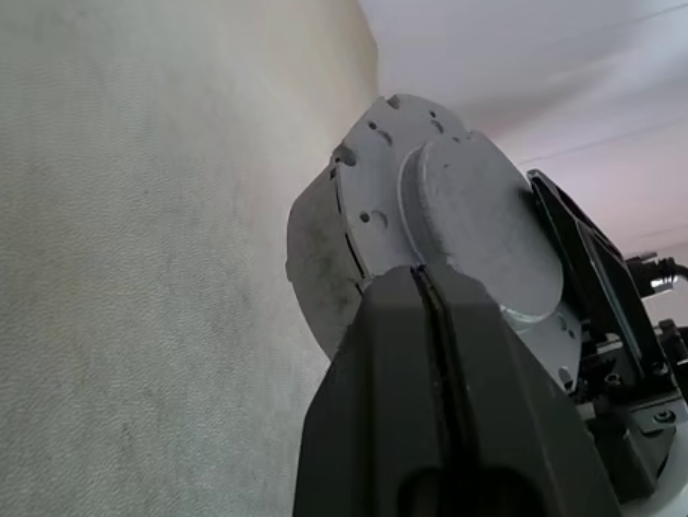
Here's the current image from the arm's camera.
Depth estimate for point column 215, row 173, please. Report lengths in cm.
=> 26.7 centimetres
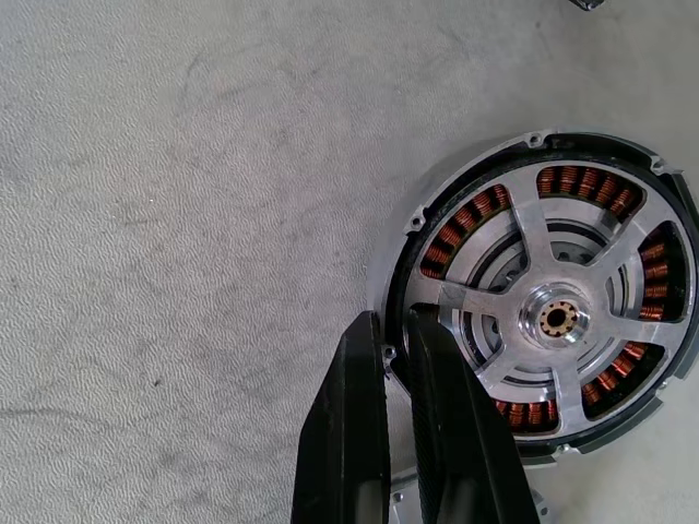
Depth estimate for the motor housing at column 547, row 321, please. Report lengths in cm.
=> 9.9 centimetres
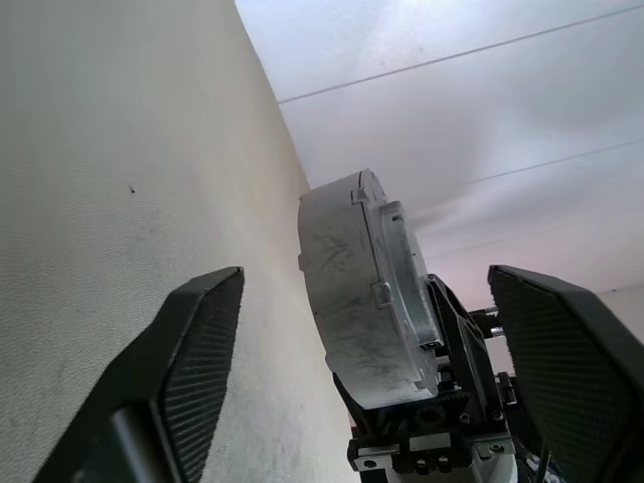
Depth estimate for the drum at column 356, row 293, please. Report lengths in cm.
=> 10.6 centimetres
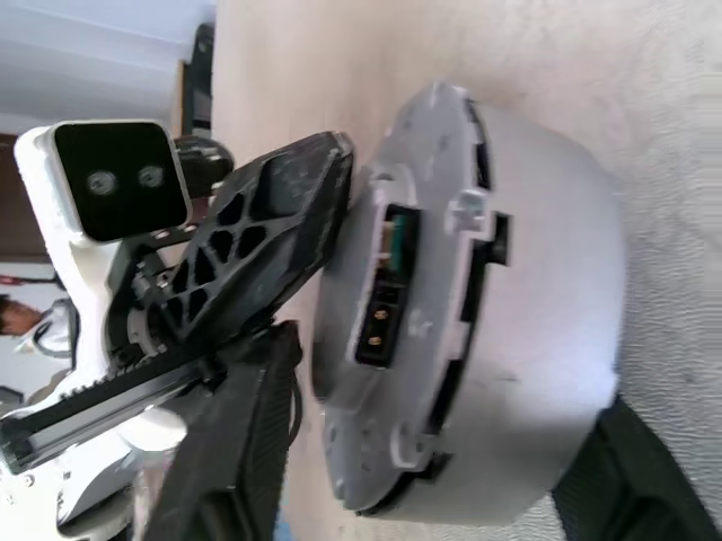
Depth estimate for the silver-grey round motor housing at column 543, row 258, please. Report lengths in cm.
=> 6.8 centimetres
